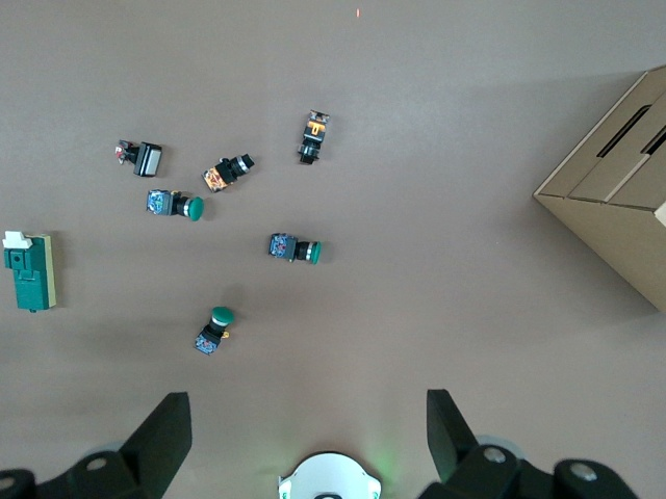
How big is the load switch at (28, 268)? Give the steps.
Real size ~ 12.4 cm
Edges: (25, 235), (34, 311)
Size in pixels = sqrt((34 - 25)**2 + (311 - 235)**2) = 77 px
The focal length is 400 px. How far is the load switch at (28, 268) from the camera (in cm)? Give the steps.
Depth = focal length * real size / size in pixels = 400 * 12.4 / 77 = 64.4 cm
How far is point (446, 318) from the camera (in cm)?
68.1
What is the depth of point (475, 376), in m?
0.70
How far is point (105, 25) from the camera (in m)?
0.59
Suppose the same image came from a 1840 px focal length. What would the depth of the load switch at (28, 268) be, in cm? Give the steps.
Depth = focal length * real size / size in pixels = 1840 * 12.4 / 77 = 296.3 cm
